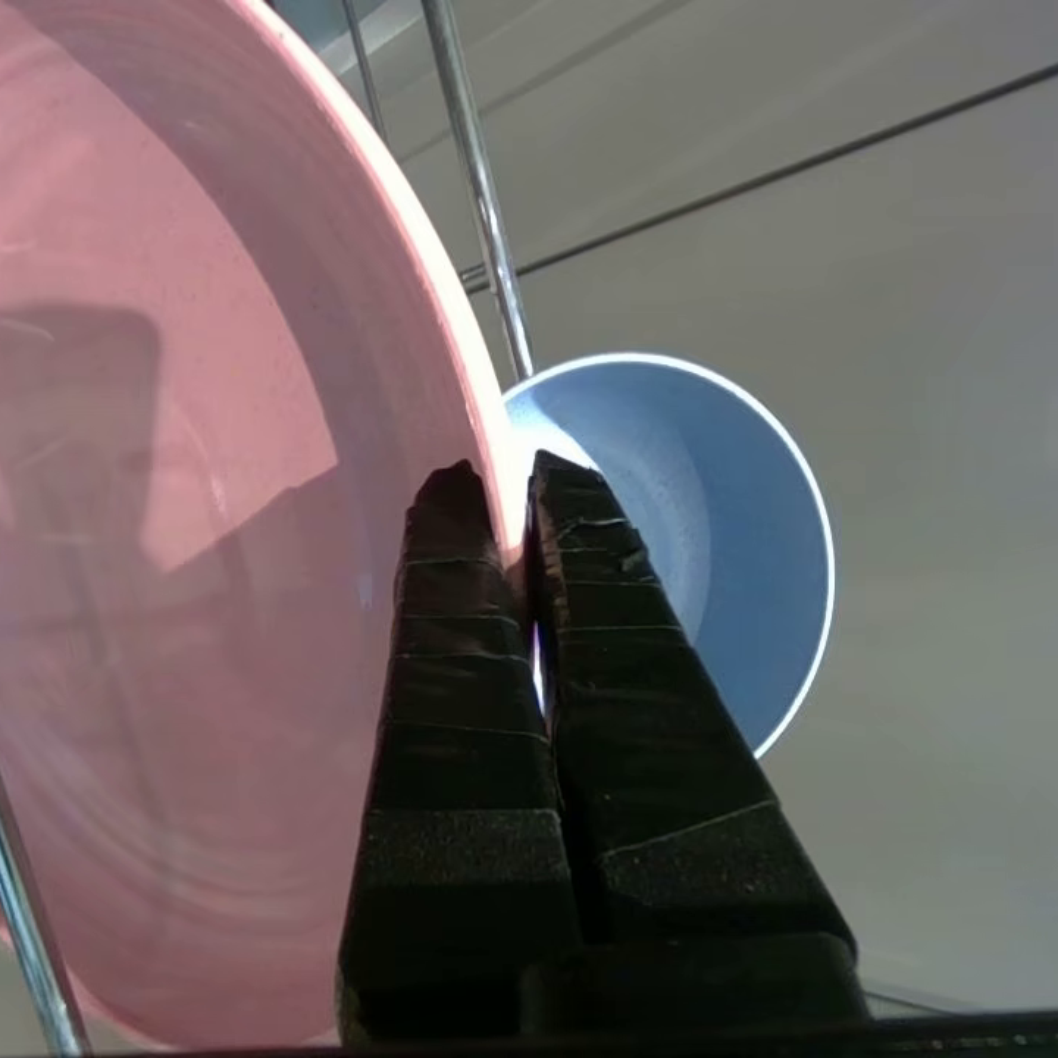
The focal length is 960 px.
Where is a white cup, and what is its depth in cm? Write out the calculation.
Location: (628, 413)
Edges: (588, 357), (820, 655)
Span in the image = √((820 - 588)² + (655 - 357)²) = 378 px
Real span ≈ 9.5 cm
Depth = focal length · real span / span in the image = 960 · 9.5 / 378 = 24.1 cm
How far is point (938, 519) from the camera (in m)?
0.318
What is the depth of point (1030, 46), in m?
0.264
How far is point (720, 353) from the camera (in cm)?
36.1
